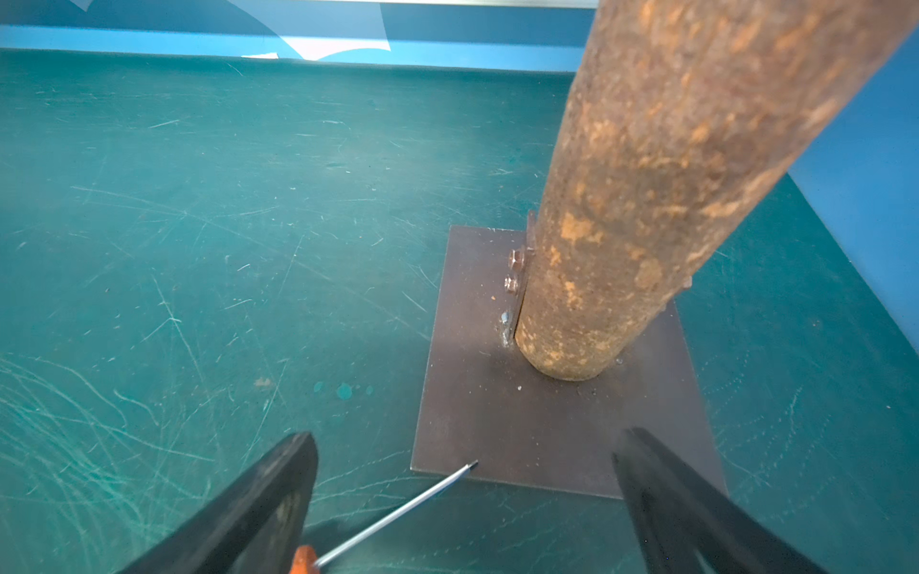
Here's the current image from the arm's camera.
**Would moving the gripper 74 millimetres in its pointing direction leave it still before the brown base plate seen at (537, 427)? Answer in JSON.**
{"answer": false}

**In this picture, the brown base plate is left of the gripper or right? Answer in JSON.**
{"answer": "right"}

